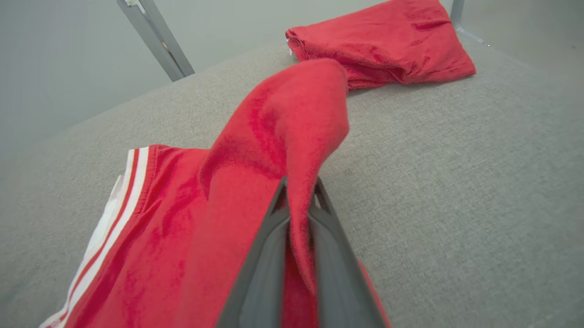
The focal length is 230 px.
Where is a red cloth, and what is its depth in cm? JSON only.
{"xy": [392, 42], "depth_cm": 21.9}
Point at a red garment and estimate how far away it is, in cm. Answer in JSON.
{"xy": [130, 281], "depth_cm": 13.7}
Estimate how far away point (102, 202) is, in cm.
21.5
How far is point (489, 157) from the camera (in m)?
0.163
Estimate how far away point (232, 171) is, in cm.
11.9
